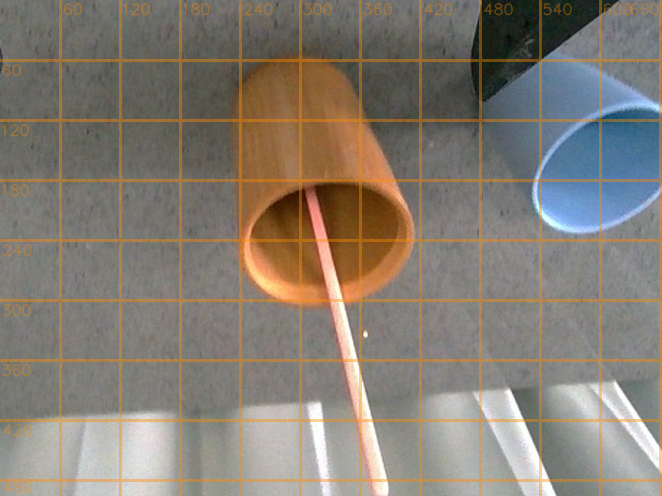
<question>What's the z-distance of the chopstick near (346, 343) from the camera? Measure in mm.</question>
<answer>268 millimetres</answer>
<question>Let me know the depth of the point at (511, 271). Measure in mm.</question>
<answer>494 millimetres</answer>
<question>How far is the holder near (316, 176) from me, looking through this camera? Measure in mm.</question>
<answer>236 millimetres</answer>
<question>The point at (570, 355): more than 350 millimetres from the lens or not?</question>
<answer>yep</answer>
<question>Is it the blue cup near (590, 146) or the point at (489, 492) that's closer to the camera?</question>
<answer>the blue cup near (590, 146)</answer>
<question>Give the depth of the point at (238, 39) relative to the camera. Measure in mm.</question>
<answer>319 millimetres</answer>
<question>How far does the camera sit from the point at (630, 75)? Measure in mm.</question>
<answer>385 millimetres</answer>
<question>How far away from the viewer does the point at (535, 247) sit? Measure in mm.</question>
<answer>480 millimetres</answer>
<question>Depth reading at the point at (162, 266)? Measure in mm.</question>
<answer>421 millimetres</answer>
